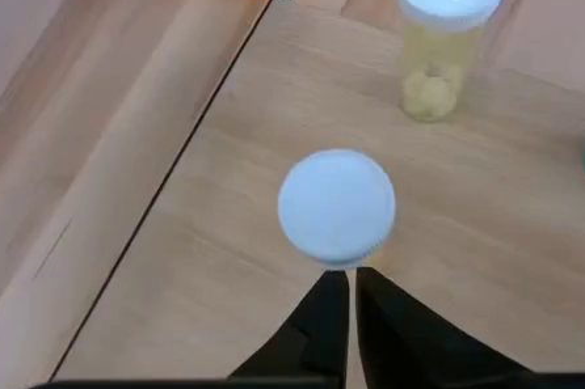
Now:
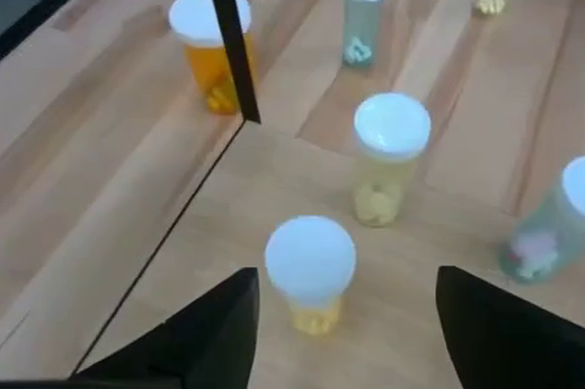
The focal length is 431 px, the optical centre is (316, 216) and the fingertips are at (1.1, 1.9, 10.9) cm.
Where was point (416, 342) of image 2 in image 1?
[480, 260]
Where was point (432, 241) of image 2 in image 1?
[499, 138]
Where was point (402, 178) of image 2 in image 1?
[464, 57]
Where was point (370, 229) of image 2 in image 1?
[422, 125]
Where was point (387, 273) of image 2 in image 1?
[443, 178]
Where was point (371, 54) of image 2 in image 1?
out of view
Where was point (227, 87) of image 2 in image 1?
out of view
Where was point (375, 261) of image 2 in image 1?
[428, 164]
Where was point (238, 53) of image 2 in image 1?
out of view
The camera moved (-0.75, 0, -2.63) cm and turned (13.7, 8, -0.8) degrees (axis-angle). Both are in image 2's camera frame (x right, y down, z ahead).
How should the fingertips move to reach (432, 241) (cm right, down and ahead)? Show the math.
Match in image 1: (499, 138)
Lens distortion: small
With the camera's turn undone = (499, 138) rotated by (-13.7, -8, 0.8) degrees = (430, 245)
Disparity in y = 245 - 241 = 4 px, too small to triangulate
Depth by eye ≈ 19.3 cm
Right of the camera = (x - centre x) · depth / focal length = (432 - 316) · 19.3 / 431 = 5.2 cm
Down from the camera = (y - centre y) · depth / focal length = (241 - 216) · 19.3 / 431 = 1.1 cm
Offset = (right, down, depth) - fingertips = (5.2, 1.1, 19.3) - (1.1, 1.9, 10.9) = (4.1, -0.8, 8.4) cm
Between the fingers? no
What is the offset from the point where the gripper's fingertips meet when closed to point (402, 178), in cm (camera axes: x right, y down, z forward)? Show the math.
Match in image 1: (464, 57)
Lens distortion: small
With the camera's turn undone = (464, 57) rotated by (-13.7, -8, 0.8) degrees = (394, 172)
Disparity in x = 394 - 402 = -8 px, too small to triangulate
Depth by eye ≈ 16.2 cm
Right of the camera = (x - centre x) · depth / focal length = (402 - 316) · 16.2 / 431 = 3.2 cm
Down from the camera = (y - centre y) · depth / focal length = (178 - 216) · 16.2 / 431 = -1.4 cm
Offset = (right, down, depth) - fingertips = (3.2, -1.4, 16.2) - (1.1, 1.9, 10.9) = (2.1, -3.3, 5.3) cm
Between the fingers? no
